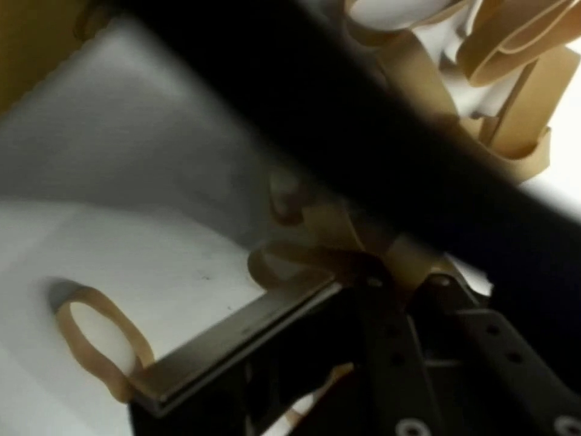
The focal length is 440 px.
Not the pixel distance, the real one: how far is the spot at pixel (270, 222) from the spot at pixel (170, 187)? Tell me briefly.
Around 4 cm, point to point.
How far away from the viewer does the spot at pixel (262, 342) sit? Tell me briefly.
Roughly 10 cm.
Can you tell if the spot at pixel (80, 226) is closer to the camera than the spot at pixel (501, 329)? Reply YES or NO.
NO
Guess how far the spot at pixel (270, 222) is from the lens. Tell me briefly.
Close to 18 cm.
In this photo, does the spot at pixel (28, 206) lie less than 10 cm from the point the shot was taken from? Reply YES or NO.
NO
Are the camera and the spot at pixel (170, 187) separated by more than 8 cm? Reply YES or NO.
YES
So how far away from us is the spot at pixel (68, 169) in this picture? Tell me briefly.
17 cm, roughly.
